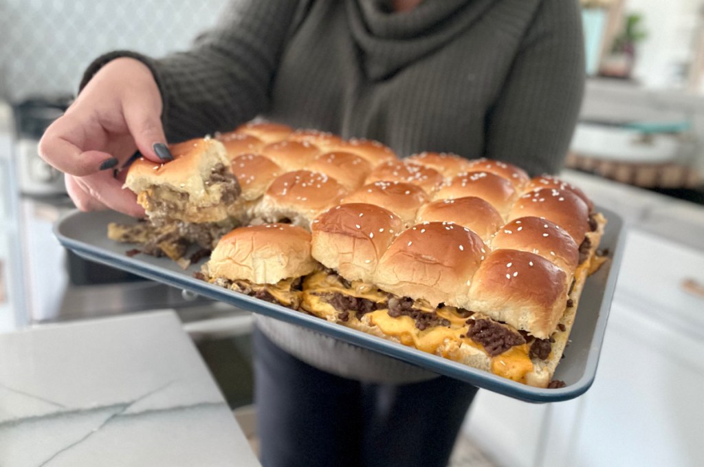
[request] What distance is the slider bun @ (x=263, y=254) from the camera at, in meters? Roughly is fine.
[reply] About 0.54 meters from the camera.
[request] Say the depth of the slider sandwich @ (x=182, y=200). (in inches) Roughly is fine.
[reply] The depth is 23 inches.
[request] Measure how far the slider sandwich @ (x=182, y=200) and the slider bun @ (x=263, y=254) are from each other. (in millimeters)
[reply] Close to 80 millimeters.
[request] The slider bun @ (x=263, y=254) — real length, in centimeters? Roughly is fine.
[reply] About 6 centimeters.
